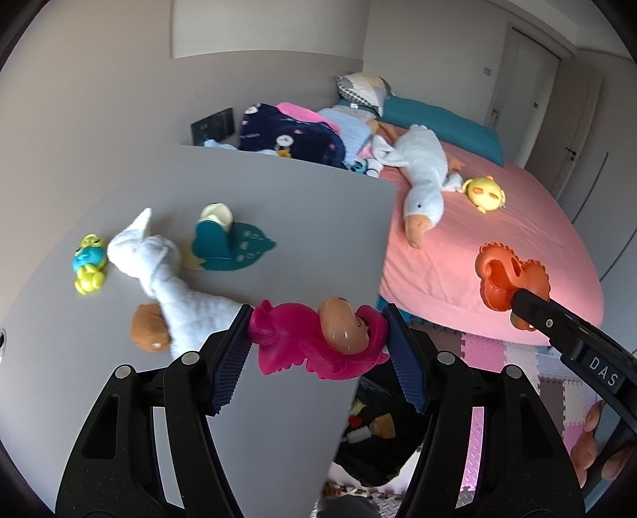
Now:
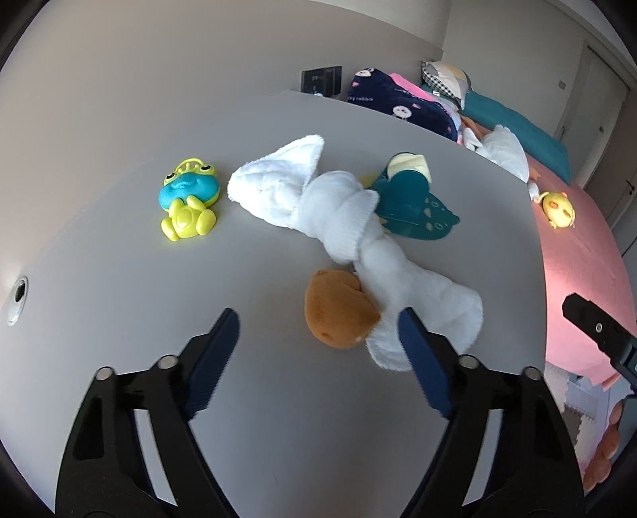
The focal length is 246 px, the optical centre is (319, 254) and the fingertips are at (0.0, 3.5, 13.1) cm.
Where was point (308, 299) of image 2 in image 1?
[132, 322]
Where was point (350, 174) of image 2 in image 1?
[155, 239]
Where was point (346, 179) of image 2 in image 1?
[150, 243]
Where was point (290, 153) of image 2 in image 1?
[138, 223]
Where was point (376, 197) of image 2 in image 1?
[165, 251]
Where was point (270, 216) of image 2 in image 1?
[128, 271]
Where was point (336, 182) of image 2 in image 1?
[144, 247]
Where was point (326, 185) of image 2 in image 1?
[138, 251]
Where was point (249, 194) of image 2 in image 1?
[116, 258]
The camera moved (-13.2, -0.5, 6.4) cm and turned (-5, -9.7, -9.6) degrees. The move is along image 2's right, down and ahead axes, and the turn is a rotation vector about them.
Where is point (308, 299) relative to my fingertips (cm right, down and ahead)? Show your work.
Match in image 1: (132, 322)
Lens distortion: too large to triangulate
Depth by eye ≈ 12.5 cm
Right of the camera = (x - centre x) * depth / focal length = (308 - 319) * 12.5 / 246 = -0.6 cm
Down from the camera = (y - centre y) * depth / focal length = (299 - 254) * 12.5 / 246 = 2.3 cm
From the fingertips = (right, down, depth) - fingertips = (-0.6, 2.3, 12.5) - (0.0, 3.5, 13.1) = (-0.6, -1.2, -0.6) cm
Between the fingers? maybe
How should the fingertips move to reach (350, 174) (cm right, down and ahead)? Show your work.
Match in image 1: (155, 239)
Lens distortion: too large to triangulate
Depth by eye ≈ 14.8 cm
Right of the camera ≈ 1.9 cm
Down from the camera ≈ -5.0 cm
From the fingertips = (right, down, depth) - fingertips = (1.9, -5.0, 14.8) - (0.0, 3.5, 13.1) = (1.9, -8.5, 1.7) cm
Between the fingers? no
